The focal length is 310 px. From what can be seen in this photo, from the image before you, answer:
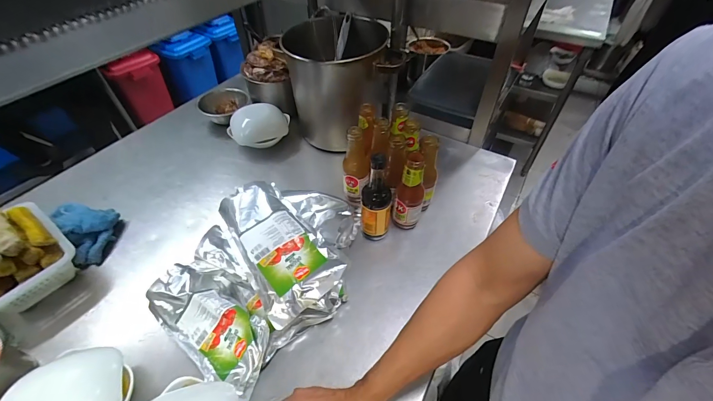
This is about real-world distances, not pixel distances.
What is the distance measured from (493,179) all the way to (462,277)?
497mm

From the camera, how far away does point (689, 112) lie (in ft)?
0.657

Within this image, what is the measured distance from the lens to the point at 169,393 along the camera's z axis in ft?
1.417

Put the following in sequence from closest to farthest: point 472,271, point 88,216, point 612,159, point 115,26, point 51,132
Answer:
point 612,159, point 115,26, point 472,271, point 88,216, point 51,132

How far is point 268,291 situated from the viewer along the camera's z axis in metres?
0.501

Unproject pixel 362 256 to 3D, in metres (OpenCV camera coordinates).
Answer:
(0.013, 0.118, 0.662)

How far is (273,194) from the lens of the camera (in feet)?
1.992

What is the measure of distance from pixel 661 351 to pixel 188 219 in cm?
77.3

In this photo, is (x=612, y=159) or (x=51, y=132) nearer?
(x=612, y=159)

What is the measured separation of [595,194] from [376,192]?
0.361 m

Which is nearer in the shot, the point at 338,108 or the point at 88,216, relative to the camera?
the point at 88,216

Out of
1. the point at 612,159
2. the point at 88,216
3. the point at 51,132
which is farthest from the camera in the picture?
the point at 51,132

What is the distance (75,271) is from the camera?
61.9cm

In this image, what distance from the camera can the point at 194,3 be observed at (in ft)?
1.019

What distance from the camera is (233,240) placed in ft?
1.825

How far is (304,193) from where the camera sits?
64.6cm

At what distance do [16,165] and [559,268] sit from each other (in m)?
2.227

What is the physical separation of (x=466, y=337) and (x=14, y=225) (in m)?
0.804

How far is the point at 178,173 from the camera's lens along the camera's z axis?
80.9 centimetres

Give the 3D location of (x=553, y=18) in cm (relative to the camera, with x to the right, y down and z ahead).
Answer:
(92.2, -85.2, 147.3)

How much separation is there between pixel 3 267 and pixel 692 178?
0.891m

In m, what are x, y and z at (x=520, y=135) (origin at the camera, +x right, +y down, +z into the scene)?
(1.010, -0.402, 1.935)

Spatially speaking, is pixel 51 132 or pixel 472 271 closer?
pixel 472 271
